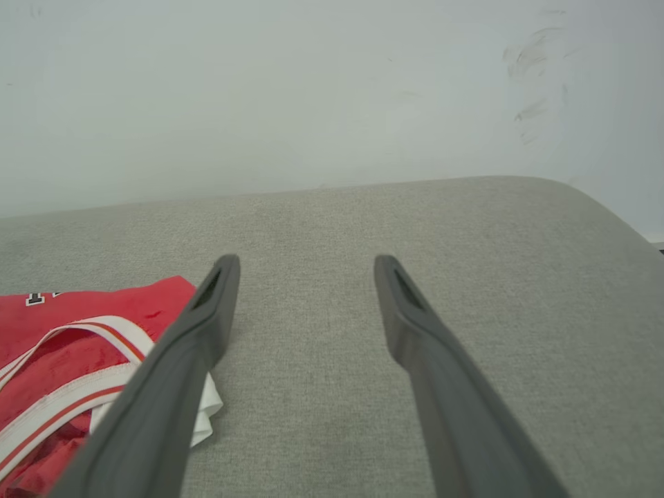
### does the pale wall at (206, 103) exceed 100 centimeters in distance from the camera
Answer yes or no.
No.

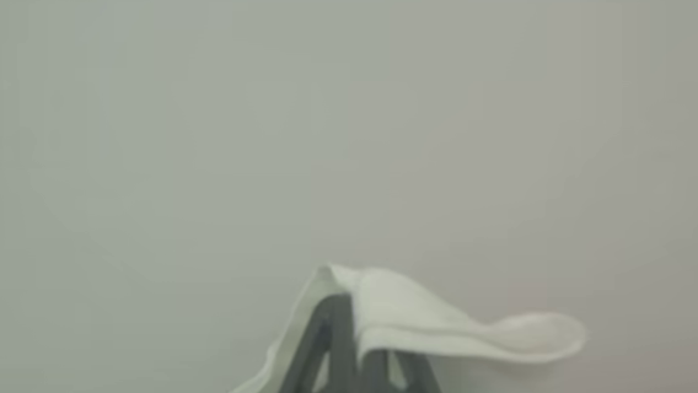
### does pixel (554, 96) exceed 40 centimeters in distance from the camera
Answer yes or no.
No.

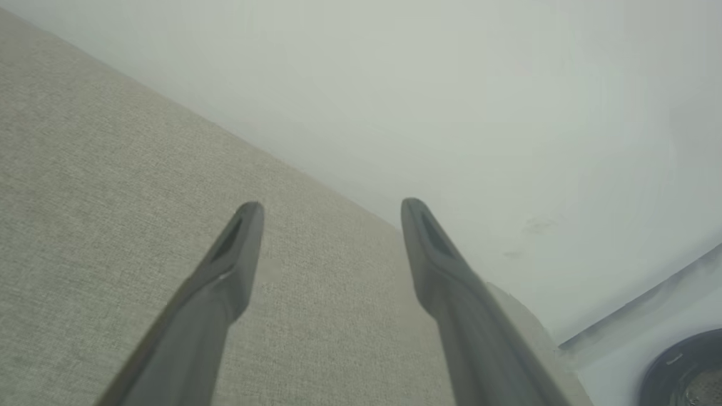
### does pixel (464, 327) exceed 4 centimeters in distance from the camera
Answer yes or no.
Yes.

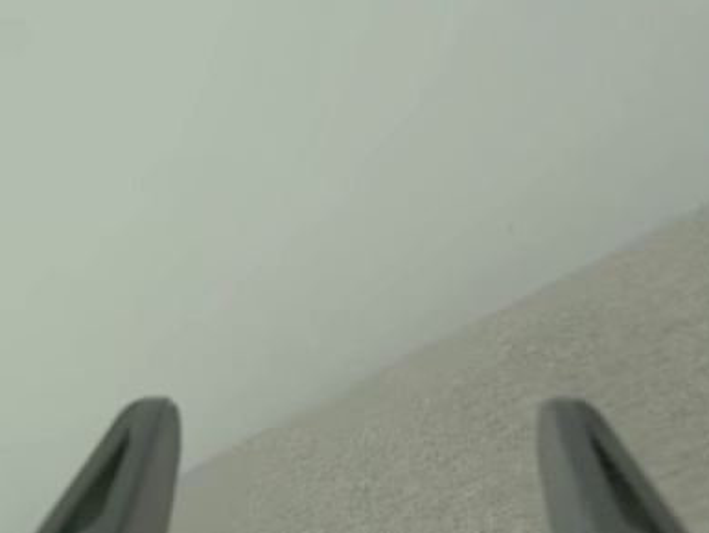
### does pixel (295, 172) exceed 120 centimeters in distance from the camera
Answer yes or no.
No.

